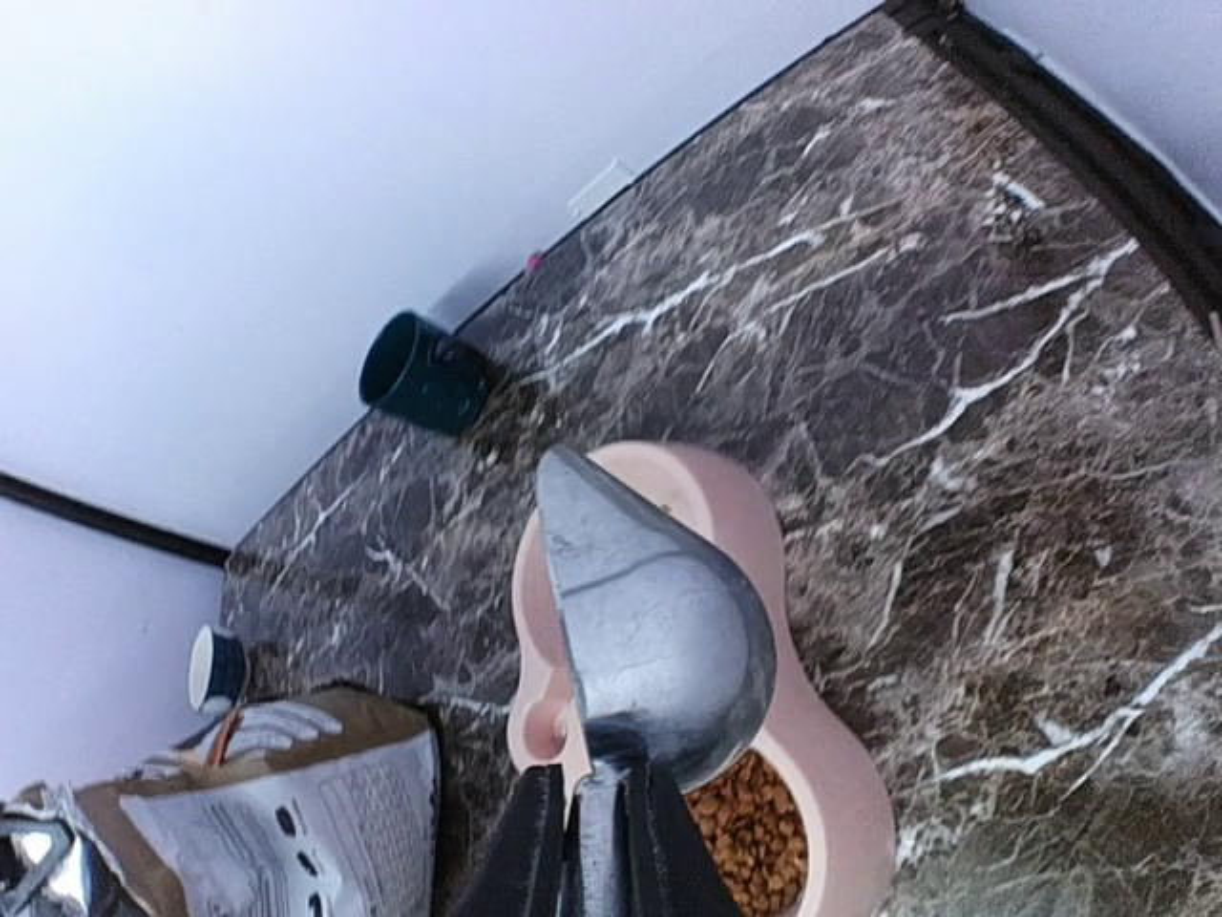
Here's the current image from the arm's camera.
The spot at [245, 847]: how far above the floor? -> It's 168 mm up.
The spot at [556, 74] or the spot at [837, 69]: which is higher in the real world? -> The spot at [556, 74] is higher.
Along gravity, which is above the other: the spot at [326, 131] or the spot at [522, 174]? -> The spot at [326, 131] is higher.
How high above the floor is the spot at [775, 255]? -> Its height is 0 mm.
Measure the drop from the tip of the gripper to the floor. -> The tips are 222 mm up.
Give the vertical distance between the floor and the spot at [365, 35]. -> It's 244 mm up.
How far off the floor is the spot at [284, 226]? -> It's 196 mm up.
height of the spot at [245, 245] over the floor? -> It's 217 mm up.
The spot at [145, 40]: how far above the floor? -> It's 395 mm up.
